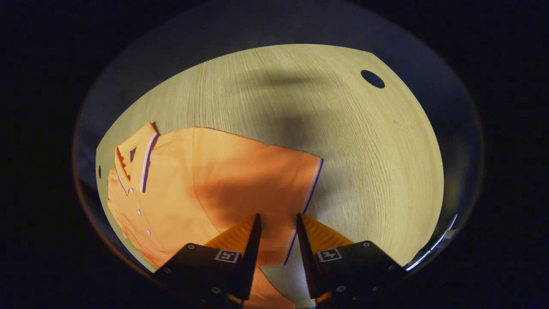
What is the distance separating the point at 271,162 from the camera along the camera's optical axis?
0.467 ft

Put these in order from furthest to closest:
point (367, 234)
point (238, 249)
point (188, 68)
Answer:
point (188, 68) → point (367, 234) → point (238, 249)

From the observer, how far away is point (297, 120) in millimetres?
151

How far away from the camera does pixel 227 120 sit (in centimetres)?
15.1

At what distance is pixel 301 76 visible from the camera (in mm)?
162

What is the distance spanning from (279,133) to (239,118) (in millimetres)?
52

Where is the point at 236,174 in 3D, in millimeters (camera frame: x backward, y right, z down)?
(-140, -41, 19)

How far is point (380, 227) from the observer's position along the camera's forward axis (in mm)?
127

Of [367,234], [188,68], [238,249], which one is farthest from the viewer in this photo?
[188,68]

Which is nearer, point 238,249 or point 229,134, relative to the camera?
point 238,249

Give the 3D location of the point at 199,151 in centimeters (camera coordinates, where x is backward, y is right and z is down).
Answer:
(-14.0, -8.6, -0.9)

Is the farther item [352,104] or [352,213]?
[352,104]

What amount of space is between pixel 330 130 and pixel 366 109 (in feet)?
0.264

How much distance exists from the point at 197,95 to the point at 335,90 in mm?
200

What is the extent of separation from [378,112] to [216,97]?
237 mm

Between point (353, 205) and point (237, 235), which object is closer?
point (237, 235)

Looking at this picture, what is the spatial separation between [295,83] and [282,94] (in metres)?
0.031

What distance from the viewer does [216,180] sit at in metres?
0.138

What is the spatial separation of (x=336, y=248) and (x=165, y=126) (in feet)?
0.823

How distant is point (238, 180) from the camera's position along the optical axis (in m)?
0.139

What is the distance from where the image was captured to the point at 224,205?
134 mm

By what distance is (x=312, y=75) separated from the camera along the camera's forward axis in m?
0.163

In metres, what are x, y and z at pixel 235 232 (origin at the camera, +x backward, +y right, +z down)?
(-0.098, -0.034, 0.071)
